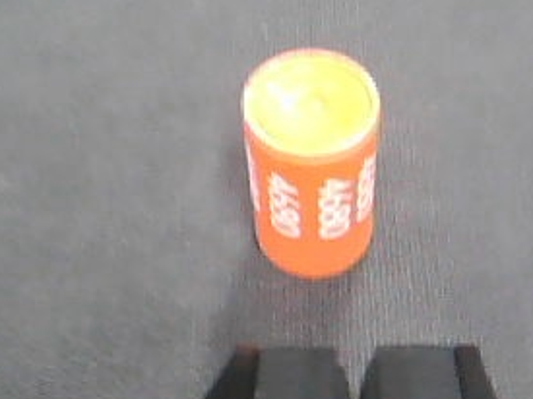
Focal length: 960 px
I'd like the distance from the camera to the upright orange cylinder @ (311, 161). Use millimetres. Approximately 303 millimetres
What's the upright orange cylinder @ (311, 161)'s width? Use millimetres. Approximately 42 millimetres
